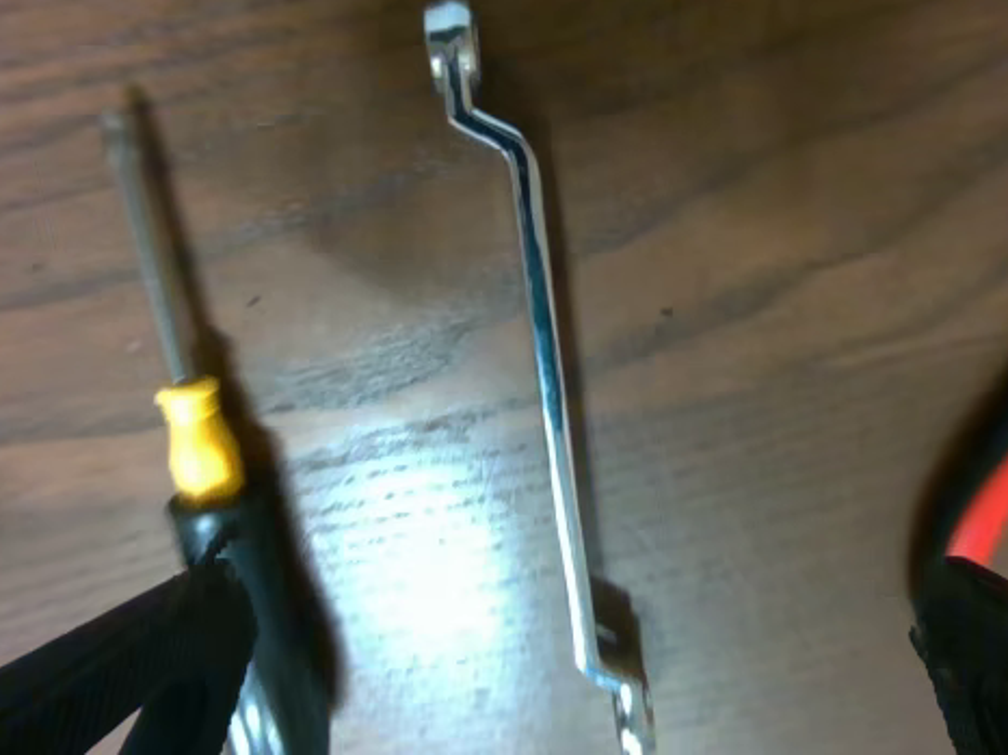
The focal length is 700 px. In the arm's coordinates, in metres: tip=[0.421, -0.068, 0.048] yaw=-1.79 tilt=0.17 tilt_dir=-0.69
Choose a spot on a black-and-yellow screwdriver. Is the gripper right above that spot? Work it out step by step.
Black-and-yellow screwdriver: pixel (223, 515)
Going straight down, the gripper lands at: (559, 449)
Error right in the picture: about -0.067 m
Error up in the picture: about -0.008 m
Picture right, in the arm's axes = (cos(yaw), sin(yaw)) = (cos(-1.79), sin(-1.79)) = (-0.217, -0.976)
Picture up, in the arm's axes = (-sin(yaw), cos(yaw)) = (0.976, -0.217)
Move = error right * picture right + error up * picture up = -0.067 * (-0.217, -0.976) + (-0.008) * (0.976, -0.217) = (0.007, 0.067) m
Goal = tip + move = (0.421, -0.068) + (0.007, 0.067) = (0.428, -0.001) m
Distance to move = sqrt(0.007^2 + 0.067^2) = 0.067 m
Lined up (within 0.02 m)? 0.067 >= 0.02, so no
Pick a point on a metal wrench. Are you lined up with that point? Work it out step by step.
Metal wrench: pixel (448, 22)
Going straight down, the gripper lands at: (559, 449)
Error right in the picture: about -0.019 m
Error up in the picture: about 0.082 m
Picture right, in the arm's axes = (cos(yaw), sin(yaw)) = (cos(-1.79), sin(-1.79)) = (-0.217, -0.976)
Picture up, in the arm's axes = (-sin(yaw), cos(yaw)) = (0.976, -0.217)
Move = error right * picture right + error up * picture up = -0.019 * (-0.217, -0.976) + 0.082 * (0.976, -0.217) = (0.084, 0.001) m
Goal = tip + move = (0.421, -0.068) + (0.084, 0.001) = (0.505, -0.067) m
Distance to move = sqrt(0.084^2 + 0.001^2) = 0.084 m
Lined up (within 0.02 m)? 0.084 >= 0.02, so no
